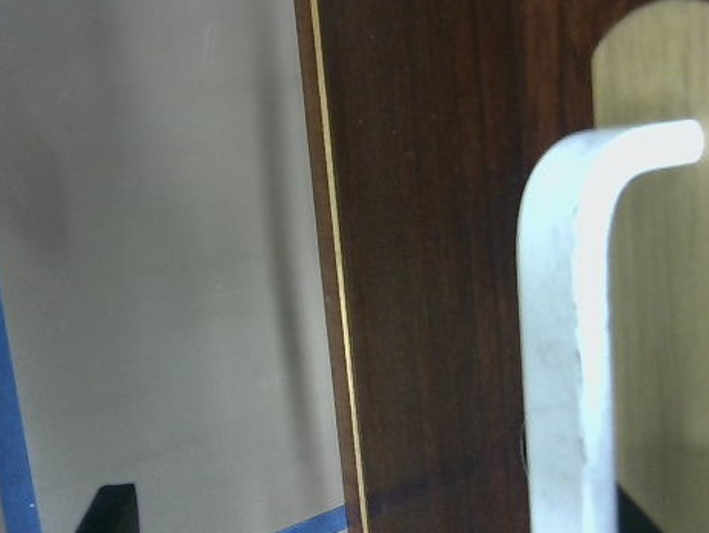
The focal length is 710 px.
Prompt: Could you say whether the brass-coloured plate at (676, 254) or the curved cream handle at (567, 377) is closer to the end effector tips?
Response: The curved cream handle.

